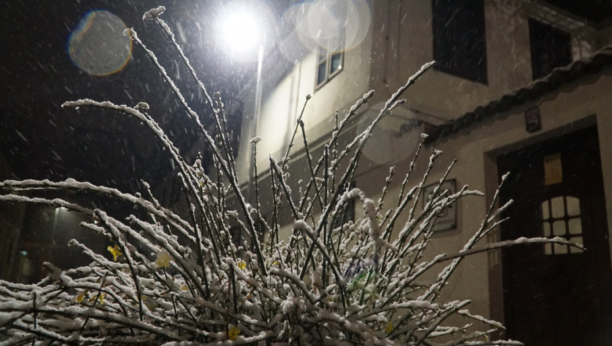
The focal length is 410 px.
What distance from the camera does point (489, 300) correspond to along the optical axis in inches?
142

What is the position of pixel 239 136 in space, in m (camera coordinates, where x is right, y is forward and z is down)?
(-1.93, 11.97, -1.07)

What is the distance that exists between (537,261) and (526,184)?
28.0 inches

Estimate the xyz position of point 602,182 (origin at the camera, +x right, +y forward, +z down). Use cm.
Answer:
(231, 321, 7)

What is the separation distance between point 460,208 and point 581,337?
56.7 inches

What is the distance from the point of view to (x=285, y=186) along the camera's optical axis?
948 mm

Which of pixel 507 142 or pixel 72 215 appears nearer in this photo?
pixel 507 142

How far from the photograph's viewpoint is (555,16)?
662 cm

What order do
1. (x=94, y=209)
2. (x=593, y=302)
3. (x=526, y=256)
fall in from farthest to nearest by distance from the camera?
(x=526, y=256) > (x=593, y=302) > (x=94, y=209)

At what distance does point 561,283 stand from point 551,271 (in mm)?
121

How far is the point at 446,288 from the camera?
3.98m

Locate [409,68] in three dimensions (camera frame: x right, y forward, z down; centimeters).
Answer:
(143, 569, -144)

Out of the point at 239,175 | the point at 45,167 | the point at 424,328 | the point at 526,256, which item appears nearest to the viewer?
the point at 424,328

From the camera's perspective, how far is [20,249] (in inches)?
728

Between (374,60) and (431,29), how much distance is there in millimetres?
1082

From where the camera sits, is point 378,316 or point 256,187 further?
point 256,187

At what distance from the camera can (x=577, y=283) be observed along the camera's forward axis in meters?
3.27

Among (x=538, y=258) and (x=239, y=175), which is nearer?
(x=538, y=258)

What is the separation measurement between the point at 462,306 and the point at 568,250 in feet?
10.2

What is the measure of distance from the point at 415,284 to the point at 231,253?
1.82 feet

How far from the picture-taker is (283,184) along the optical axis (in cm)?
92

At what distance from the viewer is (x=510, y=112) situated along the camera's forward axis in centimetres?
383

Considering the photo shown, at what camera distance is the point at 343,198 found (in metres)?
0.65
